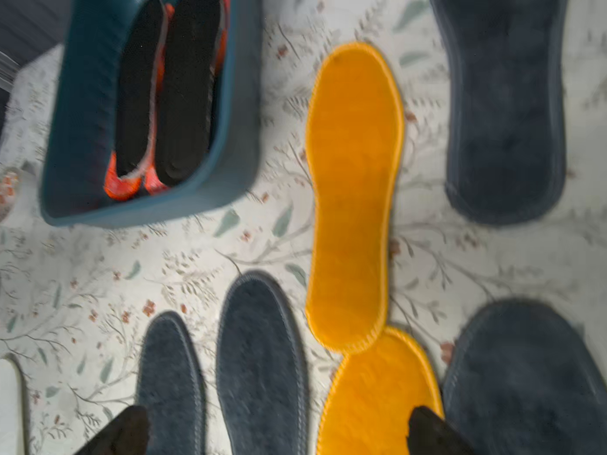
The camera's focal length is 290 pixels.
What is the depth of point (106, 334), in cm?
33.3
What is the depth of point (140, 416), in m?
0.092
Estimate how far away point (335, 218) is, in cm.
23.1
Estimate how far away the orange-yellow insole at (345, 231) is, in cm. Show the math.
Real span ≈ 23.5 cm
Endpoints: (334, 350), (363, 43)
Span in pixels = √((363 − 334)² + (350 − 43)²) = 308 px
Distance from the camera = focal length × real span ÷ span in pixels = 290 × 23.5 ÷ 308 = 22.1 cm
